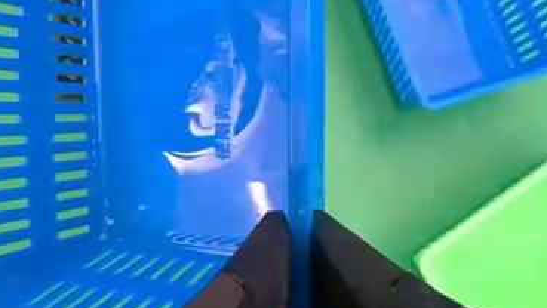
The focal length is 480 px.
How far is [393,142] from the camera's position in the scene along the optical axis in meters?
0.334

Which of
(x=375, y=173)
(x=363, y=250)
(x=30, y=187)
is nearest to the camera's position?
(x=363, y=250)

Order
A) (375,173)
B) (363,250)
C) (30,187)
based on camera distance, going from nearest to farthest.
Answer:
(363,250) → (30,187) → (375,173)

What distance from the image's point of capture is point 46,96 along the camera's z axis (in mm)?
162

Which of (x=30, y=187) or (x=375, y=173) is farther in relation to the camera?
(x=375, y=173)

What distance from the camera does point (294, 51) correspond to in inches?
3.81

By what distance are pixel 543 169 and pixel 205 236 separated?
214 millimetres

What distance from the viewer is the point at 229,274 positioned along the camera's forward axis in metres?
0.073

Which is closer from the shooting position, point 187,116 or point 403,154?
point 187,116

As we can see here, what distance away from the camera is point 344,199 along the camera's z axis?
32.5cm

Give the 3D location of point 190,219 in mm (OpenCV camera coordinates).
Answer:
(-30, 24, 172)

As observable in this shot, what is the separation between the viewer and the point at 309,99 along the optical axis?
0.097 meters

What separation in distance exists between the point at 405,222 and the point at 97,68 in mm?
228

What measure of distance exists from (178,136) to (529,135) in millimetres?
273

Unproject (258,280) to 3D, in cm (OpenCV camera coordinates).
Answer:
(-0.2, 1.9, 7.1)

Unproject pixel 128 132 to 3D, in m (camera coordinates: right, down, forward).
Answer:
(-0.055, -0.008, 0.177)

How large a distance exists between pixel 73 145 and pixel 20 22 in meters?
0.046

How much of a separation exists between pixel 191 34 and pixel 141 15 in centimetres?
2.2

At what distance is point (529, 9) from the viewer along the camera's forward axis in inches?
12.56

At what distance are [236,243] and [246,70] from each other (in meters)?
0.060

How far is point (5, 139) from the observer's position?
14.9cm

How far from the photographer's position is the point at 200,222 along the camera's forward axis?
0.171 metres

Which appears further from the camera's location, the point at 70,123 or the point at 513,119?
the point at 513,119
